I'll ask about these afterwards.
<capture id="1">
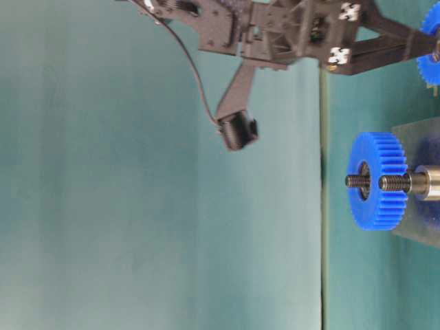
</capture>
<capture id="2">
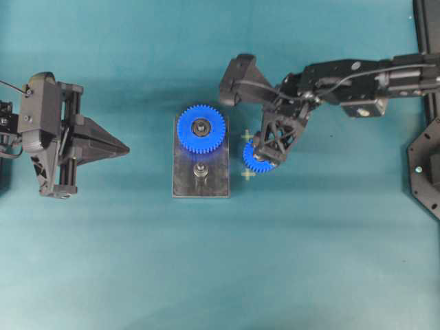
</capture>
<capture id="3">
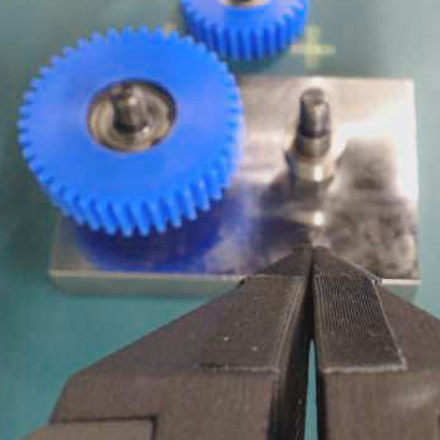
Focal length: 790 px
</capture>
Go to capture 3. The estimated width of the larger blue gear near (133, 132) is 0.079 metres.
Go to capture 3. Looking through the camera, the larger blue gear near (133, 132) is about 0.280 metres away.
